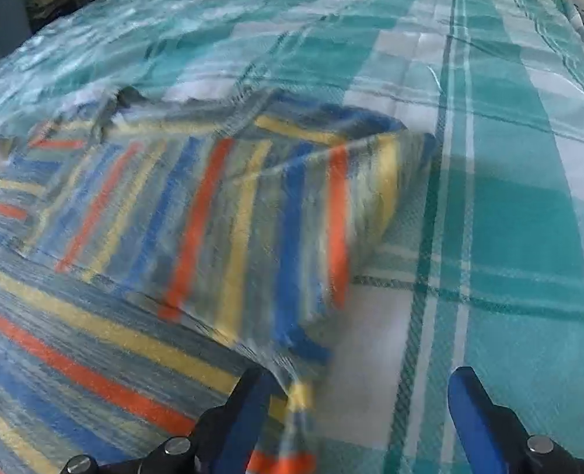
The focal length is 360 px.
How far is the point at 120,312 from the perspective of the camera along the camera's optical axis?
170 mm

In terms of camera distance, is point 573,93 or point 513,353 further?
point 573,93

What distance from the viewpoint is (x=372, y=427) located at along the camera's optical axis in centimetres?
13.4

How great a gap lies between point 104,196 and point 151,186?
39 millimetres

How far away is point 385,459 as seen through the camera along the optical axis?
0.407 ft

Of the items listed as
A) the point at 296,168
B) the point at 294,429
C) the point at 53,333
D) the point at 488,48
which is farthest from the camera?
the point at 488,48

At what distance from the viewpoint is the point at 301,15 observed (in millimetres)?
476

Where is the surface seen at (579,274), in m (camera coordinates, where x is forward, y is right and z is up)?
(0.156, 0.161, -0.017)

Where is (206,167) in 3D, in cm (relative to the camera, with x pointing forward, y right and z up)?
(23.1, -5.7, 4.6)

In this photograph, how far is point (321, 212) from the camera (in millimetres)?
194

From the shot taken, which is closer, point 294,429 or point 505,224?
point 294,429

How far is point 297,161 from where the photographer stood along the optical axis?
0.726 ft

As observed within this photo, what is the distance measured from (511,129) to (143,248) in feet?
0.91

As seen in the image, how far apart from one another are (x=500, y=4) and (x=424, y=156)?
75.4 centimetres

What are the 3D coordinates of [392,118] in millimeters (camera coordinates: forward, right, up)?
(253, 71, 91)

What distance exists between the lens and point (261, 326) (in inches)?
6.41

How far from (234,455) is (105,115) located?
0.34 metres

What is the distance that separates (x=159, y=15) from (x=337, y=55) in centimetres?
51.2

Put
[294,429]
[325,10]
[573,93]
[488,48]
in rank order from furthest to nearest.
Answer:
[325,10] → [488,48] → [573,93] → [294,429]

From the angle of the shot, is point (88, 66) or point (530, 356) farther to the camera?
point (88, 66)

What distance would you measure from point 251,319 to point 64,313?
0.368 feet

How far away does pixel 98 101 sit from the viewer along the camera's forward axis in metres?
0.34

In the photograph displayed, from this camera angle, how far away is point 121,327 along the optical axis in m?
0.16
